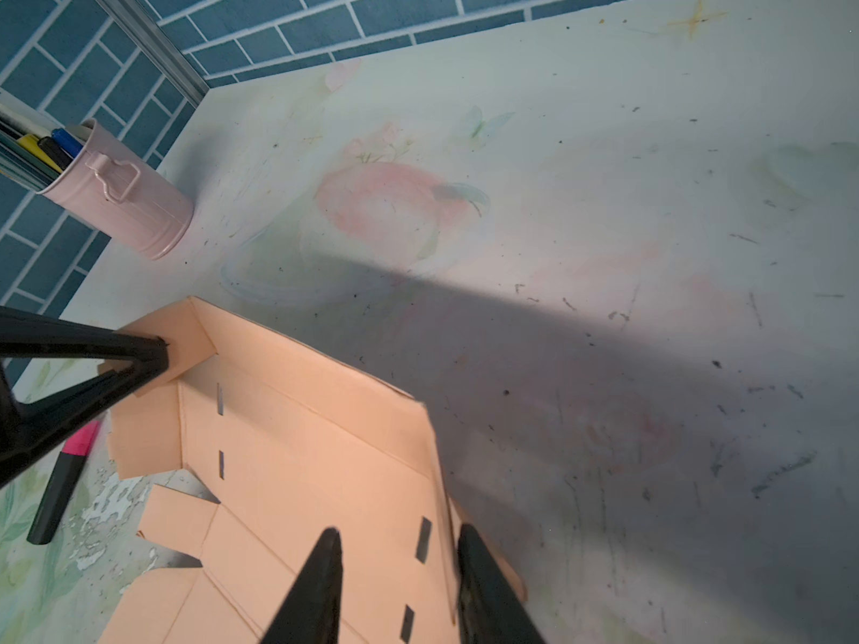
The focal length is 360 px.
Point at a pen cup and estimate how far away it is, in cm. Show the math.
Position in the image: (109, 186)
Edge pixels: (100, 229), (144, 162)
Apparent span = √((144 − 100)² + (229 − 162)²) = 80 px
Real span ≈ 8.7 cm
Depth = focal length × real span ÷ apparent span = 360 × 8.7 ÷ 80 = 39.1 cm
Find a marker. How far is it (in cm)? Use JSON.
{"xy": [70, 463], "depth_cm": 34.1}
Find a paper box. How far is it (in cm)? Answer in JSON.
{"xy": [306, 444], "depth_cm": 17.5}
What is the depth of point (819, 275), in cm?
16.8
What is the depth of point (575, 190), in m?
0.241
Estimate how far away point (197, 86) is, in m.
0.642
